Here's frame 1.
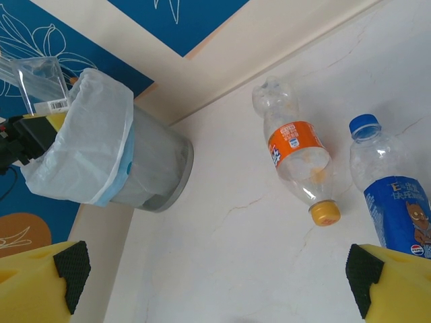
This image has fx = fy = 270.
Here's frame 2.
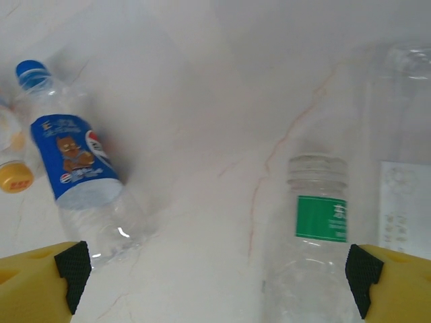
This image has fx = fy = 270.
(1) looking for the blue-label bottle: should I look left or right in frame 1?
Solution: Right
